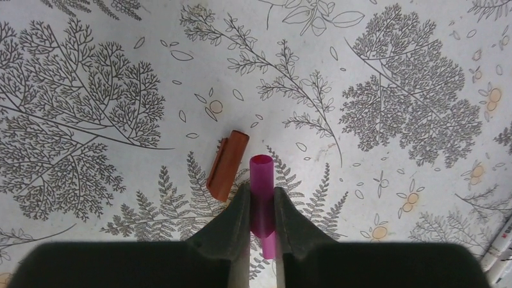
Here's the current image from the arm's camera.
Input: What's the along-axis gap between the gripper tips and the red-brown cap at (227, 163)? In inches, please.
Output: approx. 0.7in
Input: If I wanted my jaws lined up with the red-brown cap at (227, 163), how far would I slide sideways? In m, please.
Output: left 0.022m
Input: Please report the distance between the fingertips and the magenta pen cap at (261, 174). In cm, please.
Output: approx. 2.8cm
